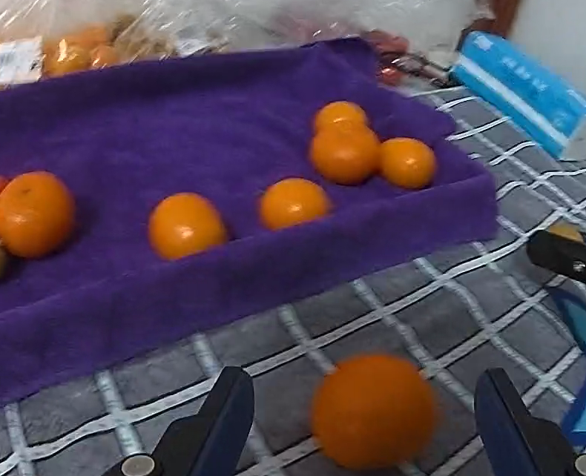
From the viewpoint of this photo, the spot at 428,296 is 220 mm away.
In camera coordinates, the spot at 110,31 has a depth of 366 mm.
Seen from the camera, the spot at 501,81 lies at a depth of 392 mm.
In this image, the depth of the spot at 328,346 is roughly 191 mm.
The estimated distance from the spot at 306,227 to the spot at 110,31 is 311 mm.
